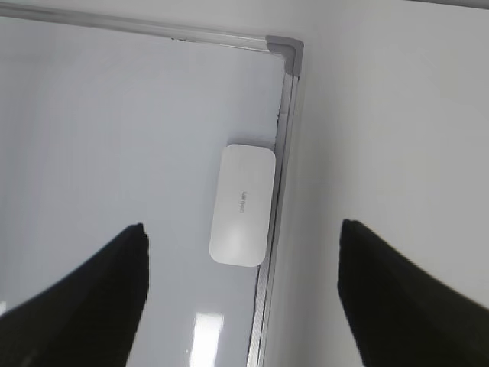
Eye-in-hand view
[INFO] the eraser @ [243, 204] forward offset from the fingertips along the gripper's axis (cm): 26.4
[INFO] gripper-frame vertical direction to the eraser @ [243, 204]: down
